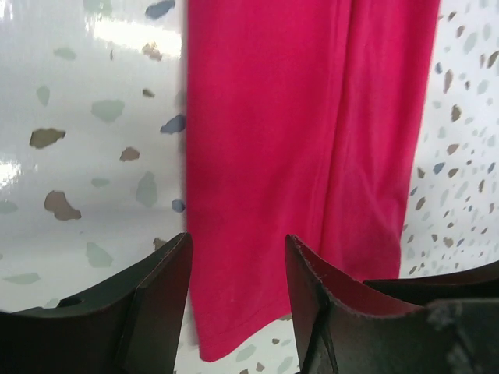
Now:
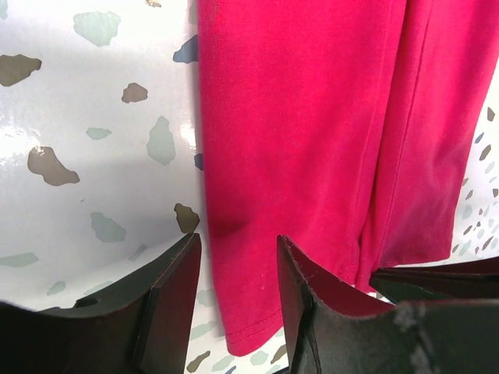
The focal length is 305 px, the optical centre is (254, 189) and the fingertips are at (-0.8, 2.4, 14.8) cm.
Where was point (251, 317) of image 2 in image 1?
[221, 326]
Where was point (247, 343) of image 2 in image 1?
[217, 349]
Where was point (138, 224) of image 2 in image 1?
[123, 254]
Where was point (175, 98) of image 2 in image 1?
[159, 158]
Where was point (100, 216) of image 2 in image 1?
[93, 245]
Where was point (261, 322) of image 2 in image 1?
[230, 331]
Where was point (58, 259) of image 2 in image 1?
[55, 279]
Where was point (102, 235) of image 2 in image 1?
[93, 261]
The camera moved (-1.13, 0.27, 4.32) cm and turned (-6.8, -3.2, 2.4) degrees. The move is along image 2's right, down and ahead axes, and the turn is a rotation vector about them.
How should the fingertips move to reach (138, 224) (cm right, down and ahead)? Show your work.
Same point in image 1: (123, 254)
Lens distortion: small
Corrected for the turn = (123, 254) rotated by (6.8, 3.2, -2.4) degrees = (147, 221)
Disparity in x = 147 - 138 = 9 px, too small to triangulate
Estimated depth ≈ 14.4 cm
Right of the camera = (x - centre x) * depth / focal length = (138 - 254) * 14.4 / 305 = -5.5 cm
Down from the camera = (y - centre y) * depth / focal length = (224 - 189) * 14.4 / 305 = 1.7 cm
From the fingertips = (right, down, depth) - fingertips = (-5.5, 1.7, 14.4) - (-0.8, 2.4, 14.8) = (-4.7, -0.7, -0.4) cm
If I closed now, would that point be between the fingertips? maybe
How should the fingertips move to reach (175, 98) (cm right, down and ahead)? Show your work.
Same point in image 1: (159, 158)
Lens distortion: small
Corrected for the turn = (159, 158) rotated by (6.8, 3.2, -2.4) degrees = (174, 125)
Disparity in y = 125 - 98 = 27 px
Pixels from centre = 125 - 189 = -64 px
Depth = (focal length * move down - pixels from centre * move ahead) / disparity = (305 * 0.27 - (-64) * 4.32) / 27 = (82.35 - (-276.48)) / 27 = 358.83 / 27 = 13.3 cm
Right of the camera = (x - centre x) * depth / focal length = (175 - 254) * 13.3 / 305 = -3.4 cm
Down from the camera = (y - centre y) * depth / focal length = (98 - 189) * 13.3 / 305 = -4.0 cm
From the fingertips = (right, down, depth) - fingertips = (-3.4, -4.0, 13.3) - (-0.8, 2.4, 14.8) = (-2.6, -6.4, -1.5) cm
If I closed now, would that point be between the fingertips? no
